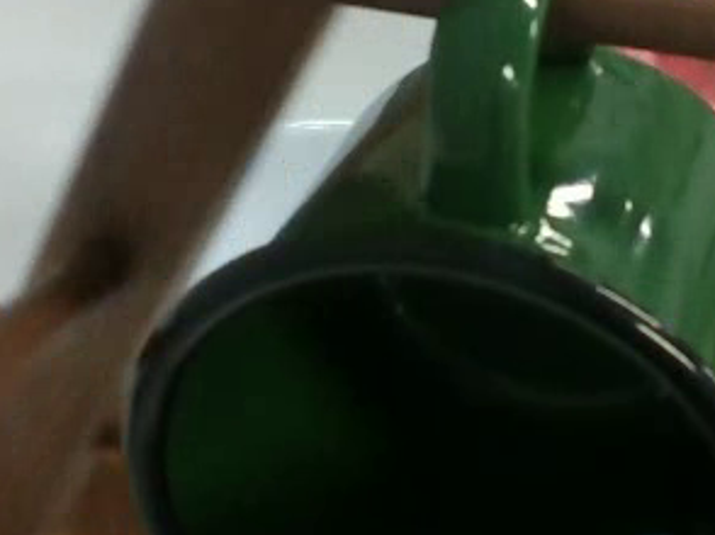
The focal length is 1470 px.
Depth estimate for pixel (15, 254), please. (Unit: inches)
19.3
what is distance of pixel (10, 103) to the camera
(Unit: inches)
20.8
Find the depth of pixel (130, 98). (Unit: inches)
8.8
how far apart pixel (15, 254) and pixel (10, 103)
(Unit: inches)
2.5
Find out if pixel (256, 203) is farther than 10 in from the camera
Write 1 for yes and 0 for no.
1
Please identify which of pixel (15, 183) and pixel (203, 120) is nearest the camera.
pixel (203, 120)
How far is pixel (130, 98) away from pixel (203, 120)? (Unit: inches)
0.5
